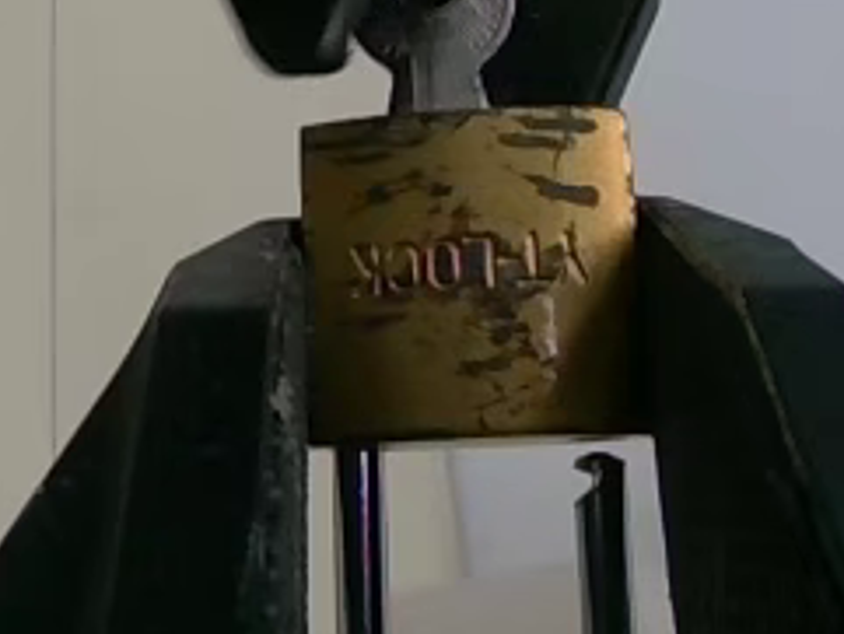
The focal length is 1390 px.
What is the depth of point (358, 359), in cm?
9.3
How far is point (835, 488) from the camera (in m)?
0.065
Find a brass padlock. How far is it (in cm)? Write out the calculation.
Location: (464, 271)
Endpoints: (465, 109), (476, 435)
Size in pixels = √((476 - 465)² + (435 - 109)²) = 326 px
Real size ≈ 2.3 cm
Distance = focal length × real size / size in pixels = 1390 × 2.3 / 326 = 9.8 cm
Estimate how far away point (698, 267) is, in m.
0.085
